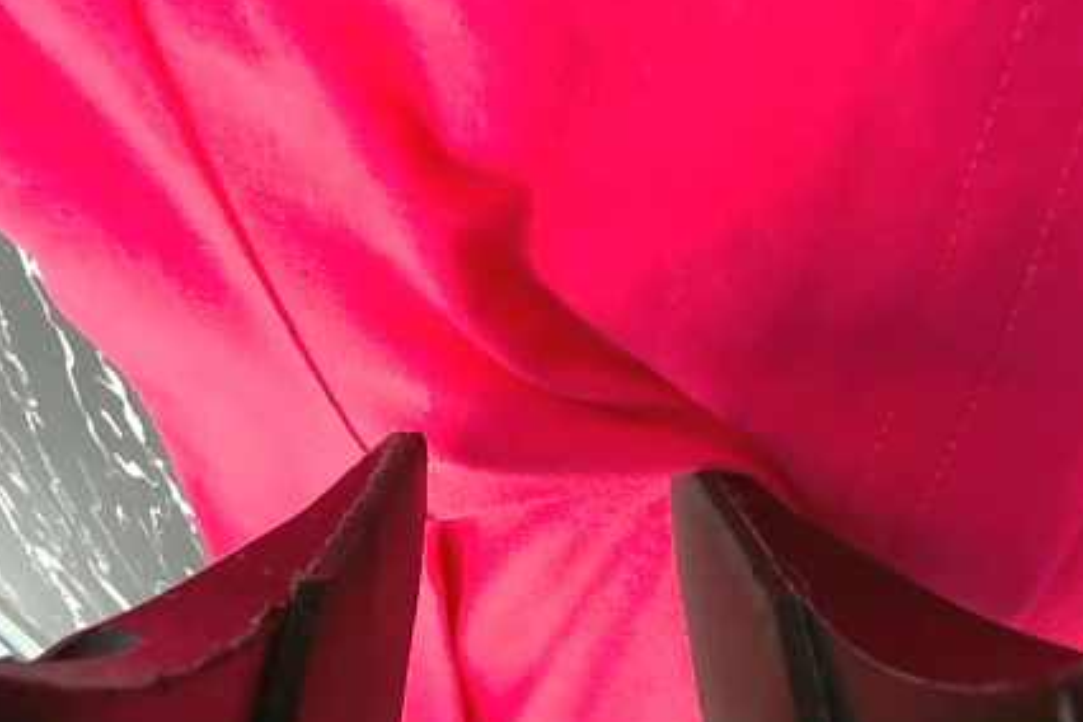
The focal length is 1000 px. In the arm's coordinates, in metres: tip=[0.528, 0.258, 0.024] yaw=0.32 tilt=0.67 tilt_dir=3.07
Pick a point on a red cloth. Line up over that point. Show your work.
Red cloth: pixel (835, 100)
Going straight down, the gripper lands at: (547, 450)
Offset right in the image ≈ 0.032 m
Offset up in the image ≈ 0.062 m
Image right, in the arm's axes = (cos(yaw), sin(yaw)) = (cos(0.32), sin(0.32)) = (0.949, 0.315)
Image up, in the arm's axes = (-sin(yaw), cos(yaw)) = (-0.315, 0.949)
Move = offset right × image right + offset up × image up = 0.032 × (0.949, 0.315) + 0.062 × (-0.315, 0.949) = (0.011, 0.069) m
Target = tip + move = (0.528, 0.258) + (0.011, 0.069) = (0.539, 0.327) m
Distance to move = √(0.011² + 0.069²) = 0.070 m
Already lined up (within 0.02 m)? 0.070 ≥ 0.02, so no
